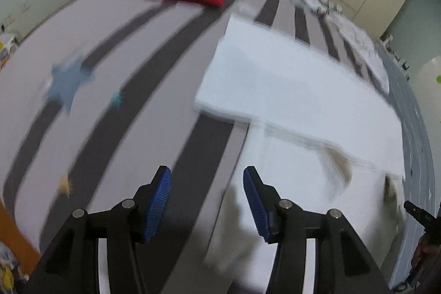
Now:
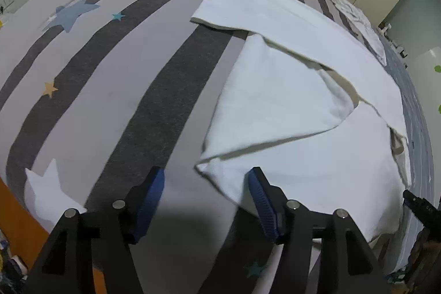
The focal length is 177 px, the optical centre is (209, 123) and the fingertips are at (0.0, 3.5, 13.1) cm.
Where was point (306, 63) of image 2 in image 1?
[306, 144]
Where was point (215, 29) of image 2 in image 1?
[215, 120]
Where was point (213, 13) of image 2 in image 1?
[215, 97]
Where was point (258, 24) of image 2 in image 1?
[260, 105]
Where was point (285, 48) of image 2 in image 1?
[287, 130]
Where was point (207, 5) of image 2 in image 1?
[209, 83]
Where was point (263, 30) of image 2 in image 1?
[266, 113]
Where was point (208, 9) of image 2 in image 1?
[210, 91]
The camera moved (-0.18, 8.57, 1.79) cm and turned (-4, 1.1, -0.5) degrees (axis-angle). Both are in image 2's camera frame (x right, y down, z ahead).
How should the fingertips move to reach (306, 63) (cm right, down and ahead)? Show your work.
Same point in image 1: (306, 144)
Lens distortion: too large to triangulate
Depth: about 18.1 cm
Right of the camera: about 11.7 cm
Down from the camera: about -7.3 cm
From the fingertips = (right, down, depth) - fingertips = (11.7, -7.3, 18.1) - (0.0, 3.5, 13.1) = (11.7, -10.8, 5.0) cm
Would closing now pinch that exact spot? no
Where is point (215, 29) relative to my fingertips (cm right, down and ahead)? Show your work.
Same point in image 1: (215, 120)
Lens distortion: too large to triangulate
Depth: about 17.7 cm
Right of the camera: about 0.6 cm
Down from the camera: about -10.4 cm
From the fingertips = (right, down, depth) - fingertips = (0.6, -10.4, 17.7) - (0.0, 3.5, 13.1) = (0.6, -13.9, 4.6) cm
Would closing now pinch that exact spot? no
